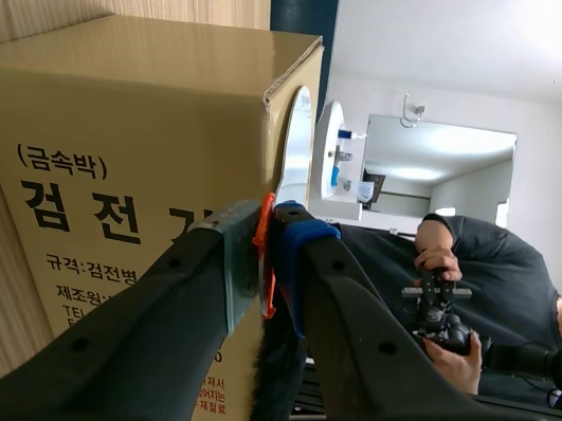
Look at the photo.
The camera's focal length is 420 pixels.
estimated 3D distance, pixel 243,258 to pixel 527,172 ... 289 centimeters
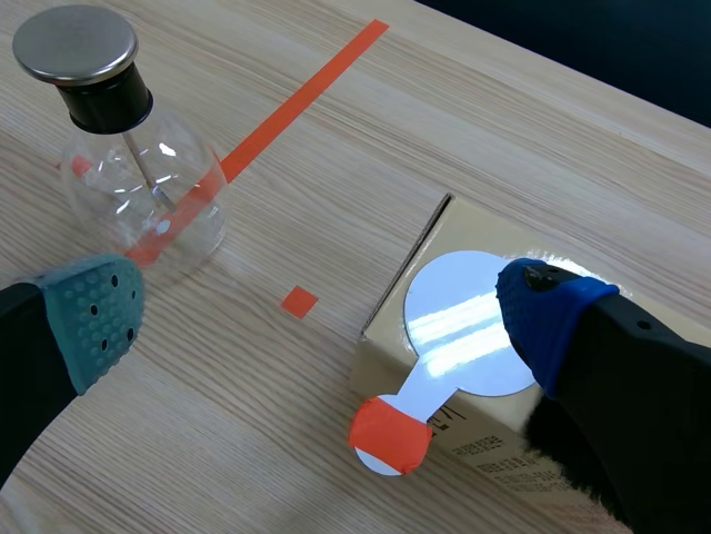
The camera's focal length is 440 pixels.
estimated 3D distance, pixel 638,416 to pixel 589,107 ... 45 centimeters
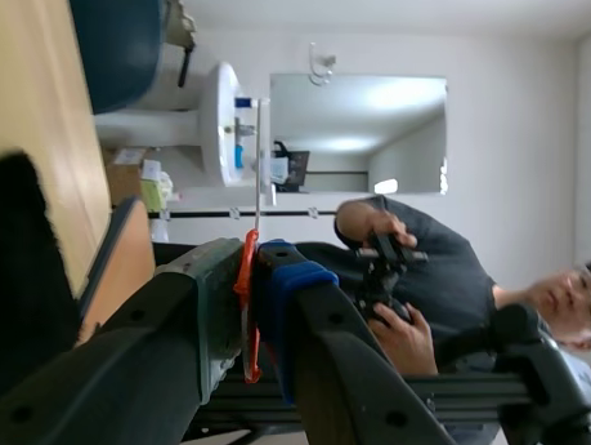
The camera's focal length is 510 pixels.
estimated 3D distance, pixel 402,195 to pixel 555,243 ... 87 centimeters
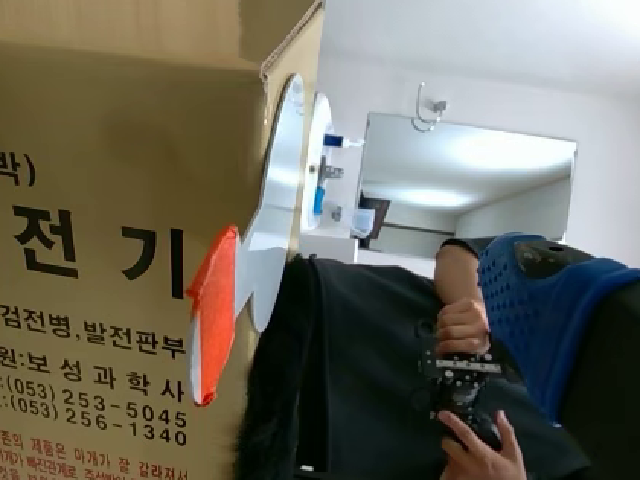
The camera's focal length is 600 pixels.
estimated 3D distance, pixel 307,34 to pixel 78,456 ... 15 centimeters
